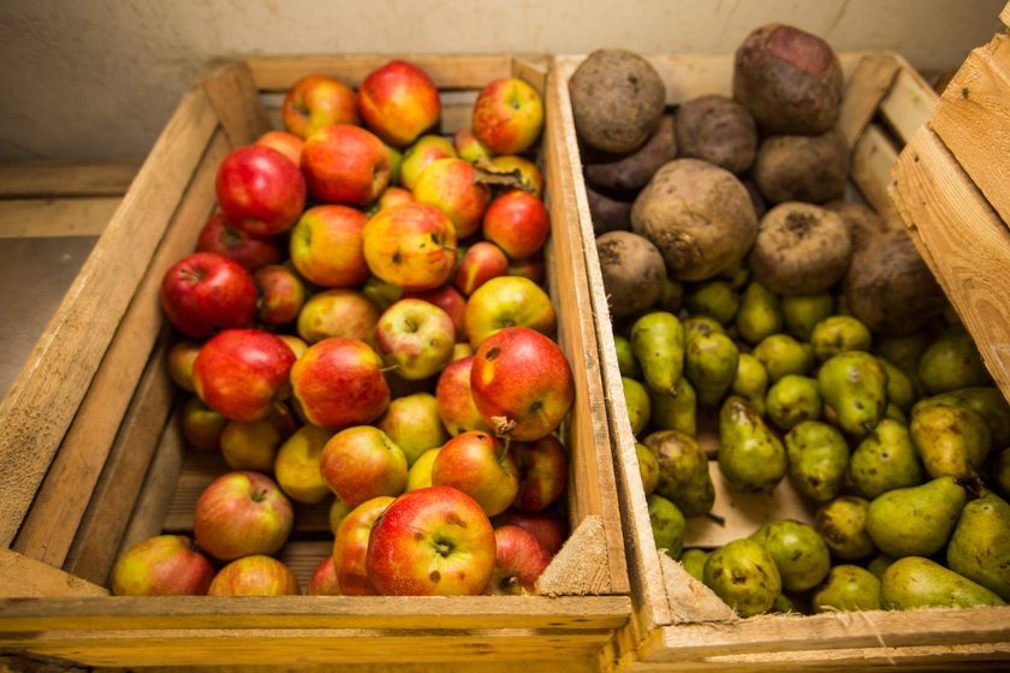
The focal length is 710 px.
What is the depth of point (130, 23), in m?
0.75
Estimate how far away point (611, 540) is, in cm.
43.3
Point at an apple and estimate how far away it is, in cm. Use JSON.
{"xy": [432, 545], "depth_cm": 44.0}
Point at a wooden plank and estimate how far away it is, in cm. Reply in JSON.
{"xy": [114, 383], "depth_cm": 57.4}
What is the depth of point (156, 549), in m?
0.54
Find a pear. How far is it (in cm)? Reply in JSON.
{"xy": [915, 517], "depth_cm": 53.0}
